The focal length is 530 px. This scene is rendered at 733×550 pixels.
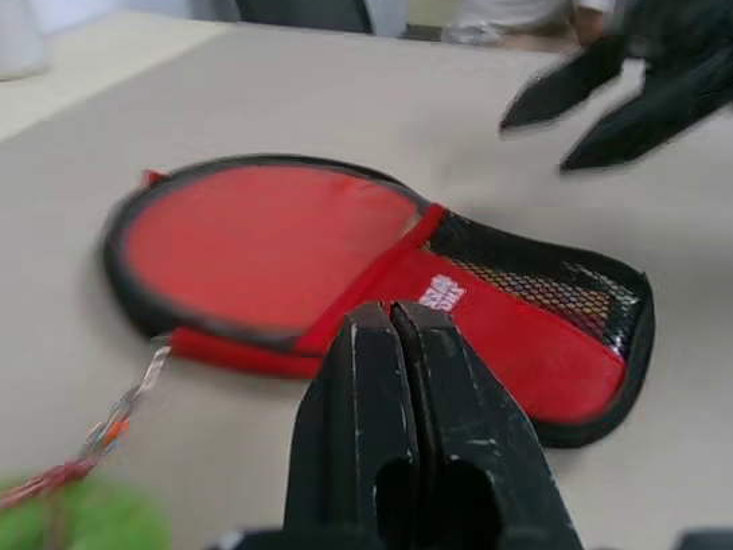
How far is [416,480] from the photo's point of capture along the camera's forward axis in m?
0.062

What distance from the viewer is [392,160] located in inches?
14.54

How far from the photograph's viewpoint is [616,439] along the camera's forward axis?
20.6cm

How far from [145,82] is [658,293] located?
464 millimetres

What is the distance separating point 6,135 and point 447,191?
13.62 inches

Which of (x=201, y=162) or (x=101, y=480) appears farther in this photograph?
(x=201, y=162)

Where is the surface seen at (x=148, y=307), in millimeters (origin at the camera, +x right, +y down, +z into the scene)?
(-96, 14, 229)

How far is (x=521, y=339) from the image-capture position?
0.211 metres

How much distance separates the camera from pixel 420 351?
0.076 meters

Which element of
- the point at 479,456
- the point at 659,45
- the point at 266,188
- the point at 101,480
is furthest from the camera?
the point at 266,188

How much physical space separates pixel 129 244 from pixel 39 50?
0.423m

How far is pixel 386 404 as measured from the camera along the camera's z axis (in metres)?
0.065

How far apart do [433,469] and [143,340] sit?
0.666 feet

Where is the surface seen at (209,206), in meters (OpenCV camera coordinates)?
(-0.091, -0.040, 0.304)

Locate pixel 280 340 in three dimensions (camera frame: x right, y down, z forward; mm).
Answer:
(-35, 27, 213)

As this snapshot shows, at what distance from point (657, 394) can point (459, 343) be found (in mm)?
184

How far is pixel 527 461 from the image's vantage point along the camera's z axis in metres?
0.063

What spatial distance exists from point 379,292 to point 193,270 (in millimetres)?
93

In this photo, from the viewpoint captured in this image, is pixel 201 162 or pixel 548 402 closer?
pixel 548 402

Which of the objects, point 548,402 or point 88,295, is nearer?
point 548,402

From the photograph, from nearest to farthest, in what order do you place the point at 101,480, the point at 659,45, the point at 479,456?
the point at 479,456, the point at 101,480, the point at 659,45

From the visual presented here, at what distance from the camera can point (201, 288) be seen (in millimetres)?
243

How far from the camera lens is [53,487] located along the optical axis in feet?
0.564
